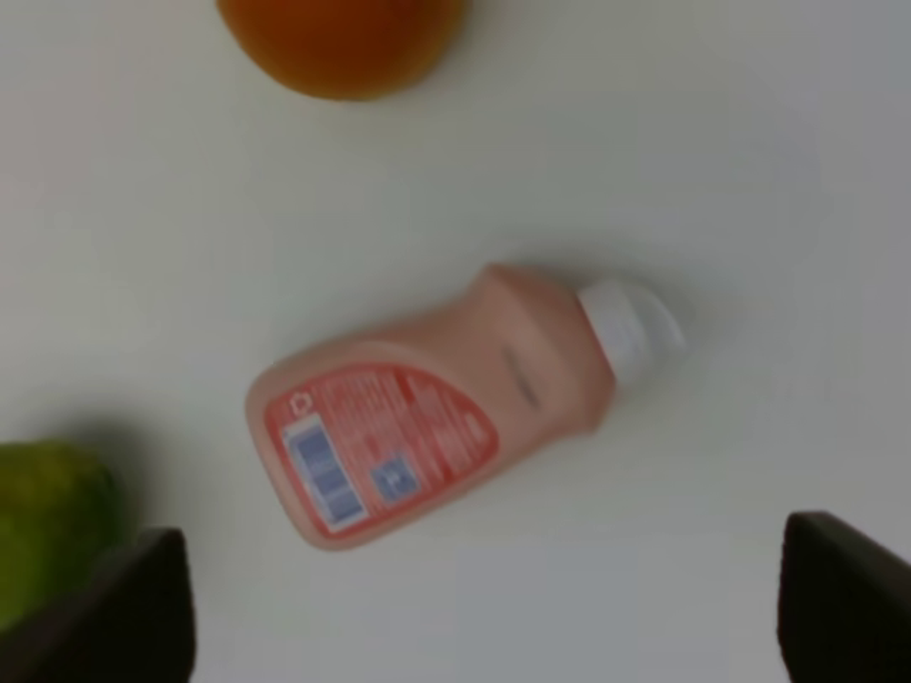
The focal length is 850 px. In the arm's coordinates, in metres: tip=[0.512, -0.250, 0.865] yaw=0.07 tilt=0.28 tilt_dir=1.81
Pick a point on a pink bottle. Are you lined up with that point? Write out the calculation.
Pink bottle: pixel (377, 426)
Where the gripper would land: (489, 416)
Gap right in the image ≈ -0.030 m
Gap up in the image ≈ -0.003 m
Image right, in the arm's axes = (cos(yaw), sin(yaw)) = (cos(0.07), sin(0.07)) = (0.998, 0.070)
Image up, in the arm's axes = (-sin(yaw), cos(yaw)) = (-0.070, 0.998)
Move = gap right × image right + gap up × image up = -0.030 × (0.998, 0.070) + (-0.003) × (-0.070, 0.998) = (-0.030, -0.005) m
New position = tip + move = (0.512, -0.250) + (-0.030, -0.005) = (0.482, -0.255) m
Distance to move = √((-0.030)² + (-0.005)²) = 0.030 m
Lined up (within 0.02 m)? 0.030 ≥ 0.02, so no
